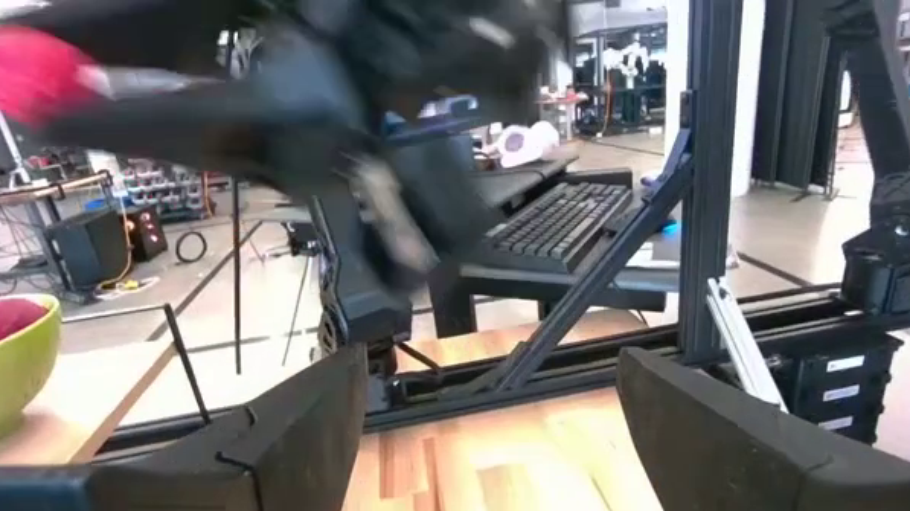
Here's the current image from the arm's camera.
Does aligning the hand with the red berry at (26, 69) involve moving right? Answer: No
What's the along-axis gap between the gripper tips and the red berry at (26, 69)? Answer: Approximately 3.0 cm
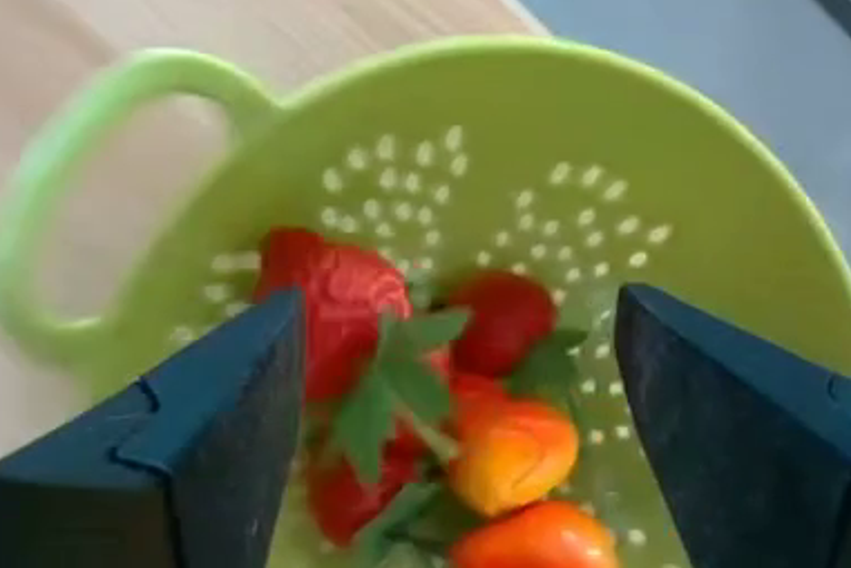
Does aligning the hand with the lime-green bowl at (709, 229) involve moving right? Answer: Yes
What's the along-axis gap between the gripper tips and the strawberry at (336, 307)? Answer: Approximately 3.6 cm
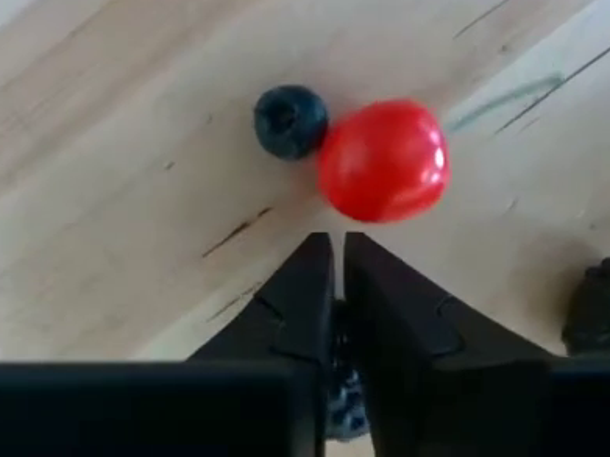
Does aligning the hand with the small dark berry involve moving right? Answer: No
